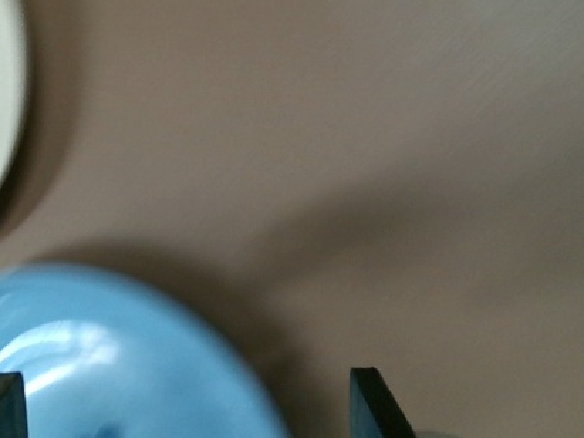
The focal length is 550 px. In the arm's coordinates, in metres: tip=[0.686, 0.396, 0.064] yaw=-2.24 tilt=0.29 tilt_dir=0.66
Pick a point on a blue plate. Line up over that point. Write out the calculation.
Blue plate: pixel (152, 423)
Spot straight below the gripper: (243, 314)
Error right in the picture ≈ -0.038 m
Error up in the picture ≈ -0.048 m
Picture right, in the arm's axes = (cos(yaw), sin(yaw)) = (cos(-2.24), sin(-2.24)) = (-0.620, -0.784)
Picture up, in the arm's axes = (-sin(yaw), cos(yaw)) = (0.784, -0.620)
Move = error right × picture right + error up × picture up = -0.038 × (-0.620, -0.784) + (-0.048) × (0.784, -0.620) = (-0.014, 0.060) m
Target = tip + move = (0.686, 0.396) + (-0.014, 0.060) = (0.672, 0.456) m
Length of the move = √((-0.014)² + 0.060²) = 0.062 m
Lined up before moving (within 0.02 m)? 0.062 ≥ 0.02, so no
